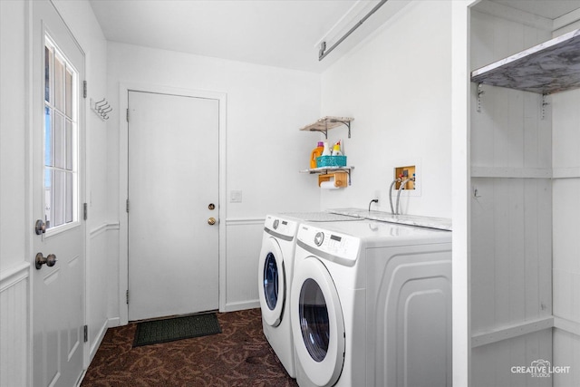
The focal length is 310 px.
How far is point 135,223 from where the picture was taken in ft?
9.12

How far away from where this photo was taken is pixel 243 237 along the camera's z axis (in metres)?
3.12

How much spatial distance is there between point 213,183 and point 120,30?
1480mm

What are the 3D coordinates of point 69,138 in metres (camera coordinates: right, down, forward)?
(-1.26, -0.32, 1.75)

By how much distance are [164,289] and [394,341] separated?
7.45ft

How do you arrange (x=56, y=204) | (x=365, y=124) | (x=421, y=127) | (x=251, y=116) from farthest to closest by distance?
(x=251, y=116) → (x=365, y=124) → (x=421, y=127) → (x=56, y=204)

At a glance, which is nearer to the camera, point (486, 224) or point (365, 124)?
point (486, 224)

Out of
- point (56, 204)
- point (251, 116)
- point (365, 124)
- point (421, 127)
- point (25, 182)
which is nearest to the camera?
point (25, 182)

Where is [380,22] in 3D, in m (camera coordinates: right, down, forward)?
(0.69, -1.31, 2.35)

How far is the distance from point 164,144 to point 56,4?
1.45 m

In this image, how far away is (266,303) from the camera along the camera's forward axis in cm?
221

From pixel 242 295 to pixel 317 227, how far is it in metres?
1.82

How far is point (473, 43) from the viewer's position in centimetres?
115

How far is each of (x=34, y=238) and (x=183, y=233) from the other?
1679 millimetres

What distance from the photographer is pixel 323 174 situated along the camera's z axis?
3195 millimetres

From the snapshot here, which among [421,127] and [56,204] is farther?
[421,127]

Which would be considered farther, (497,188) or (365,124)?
(365,124)

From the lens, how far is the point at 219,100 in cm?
304

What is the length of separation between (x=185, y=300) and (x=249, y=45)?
245 centimetres

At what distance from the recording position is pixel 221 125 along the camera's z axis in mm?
3047

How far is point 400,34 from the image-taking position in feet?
7.35

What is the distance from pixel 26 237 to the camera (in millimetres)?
1187

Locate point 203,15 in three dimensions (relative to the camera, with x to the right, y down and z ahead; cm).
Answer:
(-64, -132, 228)
